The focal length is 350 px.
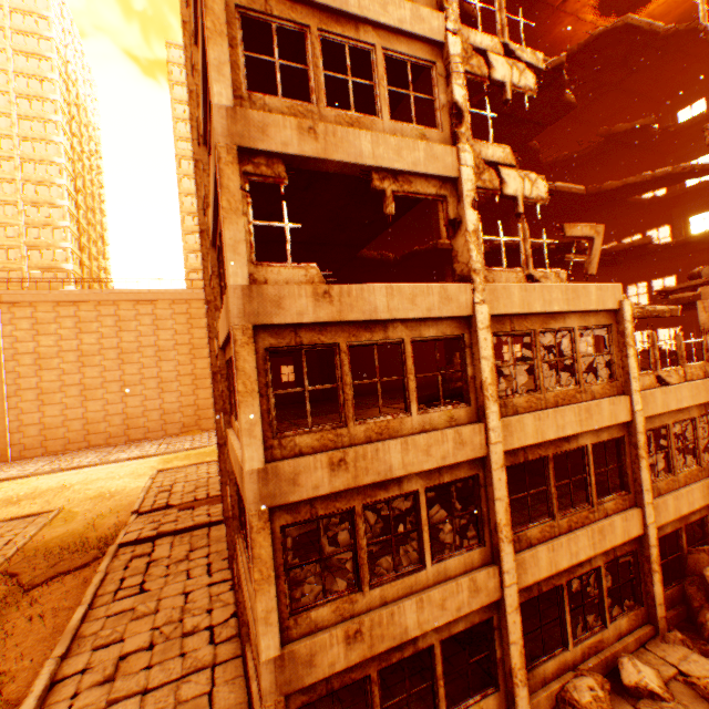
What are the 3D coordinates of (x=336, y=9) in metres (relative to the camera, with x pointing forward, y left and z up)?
(6.80, 0.35, 6.62)

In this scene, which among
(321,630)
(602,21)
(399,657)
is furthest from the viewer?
(602,21)

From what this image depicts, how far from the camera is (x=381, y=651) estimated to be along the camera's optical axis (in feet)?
21.4

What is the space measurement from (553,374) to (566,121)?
730 inches

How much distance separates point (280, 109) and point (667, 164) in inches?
970

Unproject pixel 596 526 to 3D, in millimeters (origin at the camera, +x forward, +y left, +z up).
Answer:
(8742, -5969, -4248)

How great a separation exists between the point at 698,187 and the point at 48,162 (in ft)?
230

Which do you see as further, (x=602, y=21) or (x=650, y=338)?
(x=602, y=21)

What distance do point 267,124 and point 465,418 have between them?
676 centimetres

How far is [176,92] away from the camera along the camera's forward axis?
5634 cm

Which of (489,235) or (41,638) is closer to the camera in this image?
(41,638)

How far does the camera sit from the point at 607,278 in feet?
78.1

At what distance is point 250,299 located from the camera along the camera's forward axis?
231 inches

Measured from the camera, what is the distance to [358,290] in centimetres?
663

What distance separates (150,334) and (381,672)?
45.9m

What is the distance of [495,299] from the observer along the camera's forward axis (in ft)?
26.0

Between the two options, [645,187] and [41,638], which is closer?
[41,638]

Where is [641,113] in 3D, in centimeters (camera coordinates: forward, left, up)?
(2091, -1695, 1421)

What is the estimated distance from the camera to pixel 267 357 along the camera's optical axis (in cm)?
609

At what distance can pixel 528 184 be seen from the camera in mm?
8734

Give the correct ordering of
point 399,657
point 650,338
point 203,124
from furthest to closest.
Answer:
1. point 650,338
2. point 203,124
3. point 399,657

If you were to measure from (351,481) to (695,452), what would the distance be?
11502mm

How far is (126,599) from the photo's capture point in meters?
13.2
